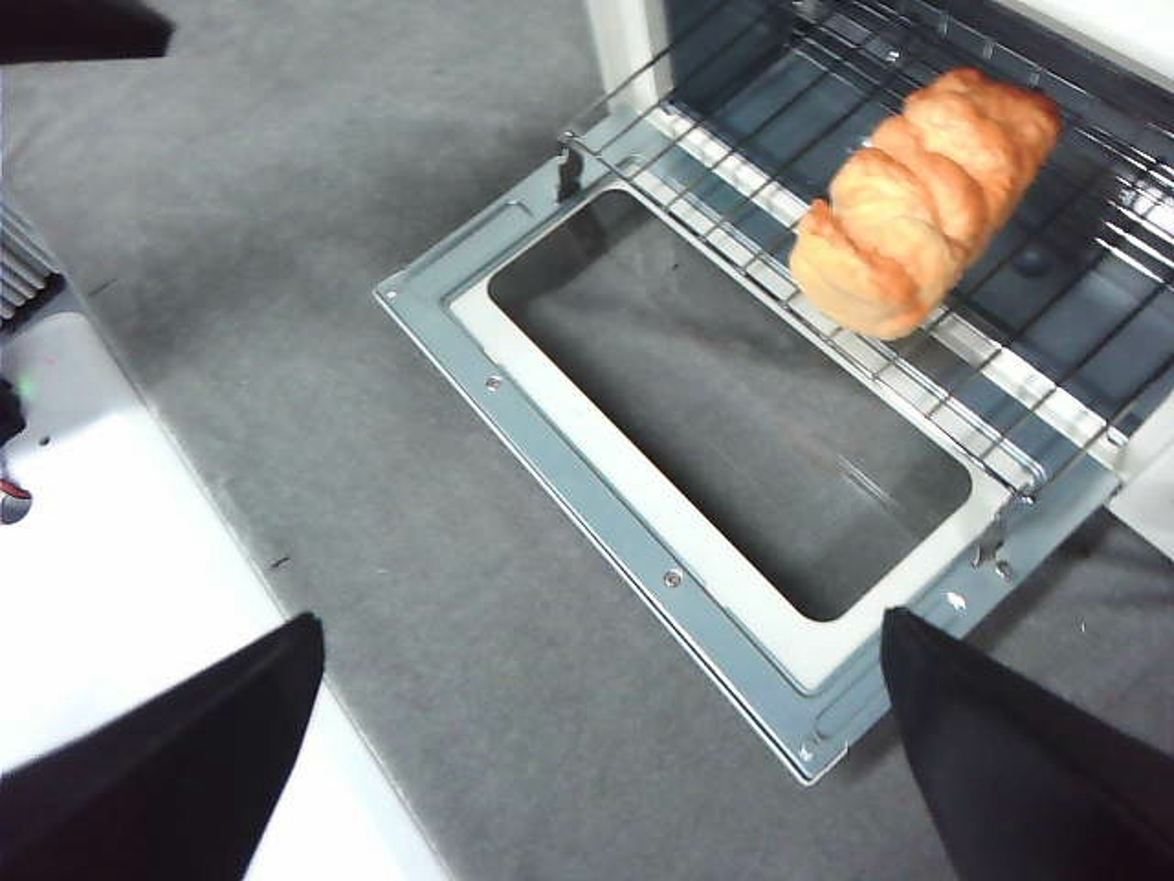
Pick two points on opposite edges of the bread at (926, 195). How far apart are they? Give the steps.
Real span ~ 5.4 cm
Edges: (869, 147), (984, 245)
Apparent span = sqrt((984 - 869)**2 + (245 - 147)**2) = 151 px
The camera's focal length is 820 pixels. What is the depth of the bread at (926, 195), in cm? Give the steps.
Distance from the camera = focal length * real span / apparent span = 820 * 5.4 / 151 = 29.3 cm
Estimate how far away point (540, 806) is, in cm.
33.2
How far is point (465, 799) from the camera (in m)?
0.34
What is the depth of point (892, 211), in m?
0.29
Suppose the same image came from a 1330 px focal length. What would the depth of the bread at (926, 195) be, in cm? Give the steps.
Distance from the camera = focal length * real span / apparent span = 1330 * 5.4 / 151 = 47.6 cm
